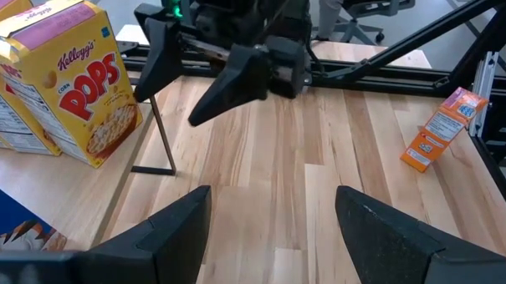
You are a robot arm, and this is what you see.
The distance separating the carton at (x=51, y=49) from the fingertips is eighteen centimetres.
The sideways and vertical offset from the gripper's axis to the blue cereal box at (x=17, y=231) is fifteen centimetres left and five centimetres down.
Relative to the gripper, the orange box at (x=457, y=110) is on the right.
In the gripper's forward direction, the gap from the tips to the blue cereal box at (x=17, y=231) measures four centimetres.
